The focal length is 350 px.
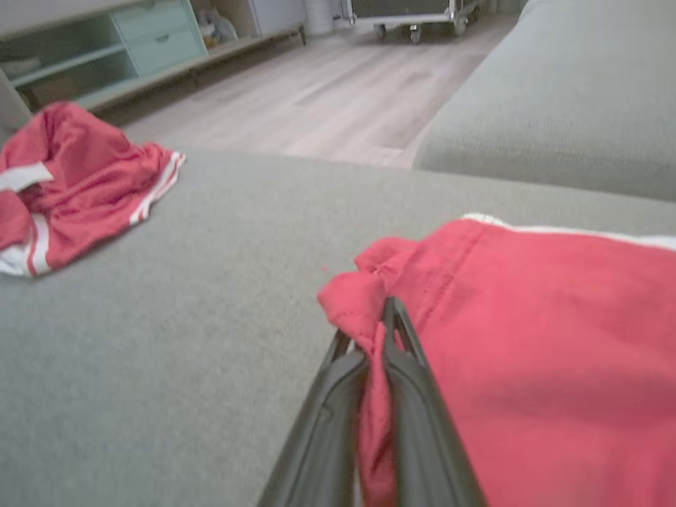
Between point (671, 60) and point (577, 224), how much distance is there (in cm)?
48.6

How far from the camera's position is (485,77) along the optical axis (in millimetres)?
567

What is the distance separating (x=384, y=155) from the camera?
1.196 m

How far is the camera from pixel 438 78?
5.634ft

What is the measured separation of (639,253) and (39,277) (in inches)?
15.32

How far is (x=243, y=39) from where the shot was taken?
94.28 inches

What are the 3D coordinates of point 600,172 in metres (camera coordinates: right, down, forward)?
(0.313, -0.099, 0.392)

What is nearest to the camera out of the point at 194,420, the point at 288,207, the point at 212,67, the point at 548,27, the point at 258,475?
the point at 258,475

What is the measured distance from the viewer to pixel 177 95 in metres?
2.213

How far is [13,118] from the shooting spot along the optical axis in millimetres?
1568

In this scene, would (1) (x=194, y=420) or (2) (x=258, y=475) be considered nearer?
(2) (x=258, y=475)

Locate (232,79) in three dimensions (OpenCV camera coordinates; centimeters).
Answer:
(-64.6, -107.0, 229.0)

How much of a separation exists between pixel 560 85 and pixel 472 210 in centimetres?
35.7

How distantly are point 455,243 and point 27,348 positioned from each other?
0.263 meters

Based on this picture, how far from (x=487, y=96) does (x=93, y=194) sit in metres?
0.499

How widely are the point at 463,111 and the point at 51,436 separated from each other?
53.9 centimetres

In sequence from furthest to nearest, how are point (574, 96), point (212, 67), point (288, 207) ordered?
point (212, 67) > point (574, 96) > point (288, 207)

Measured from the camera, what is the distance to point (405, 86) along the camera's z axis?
66.69 inches

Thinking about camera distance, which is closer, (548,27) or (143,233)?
(143,233)

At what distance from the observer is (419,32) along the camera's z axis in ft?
7.432

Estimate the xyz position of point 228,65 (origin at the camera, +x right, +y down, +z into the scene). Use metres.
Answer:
(-0.765, -1.325, 2.627)

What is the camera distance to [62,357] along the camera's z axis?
21.1 cm

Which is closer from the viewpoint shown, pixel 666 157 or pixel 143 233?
pixel 143 233
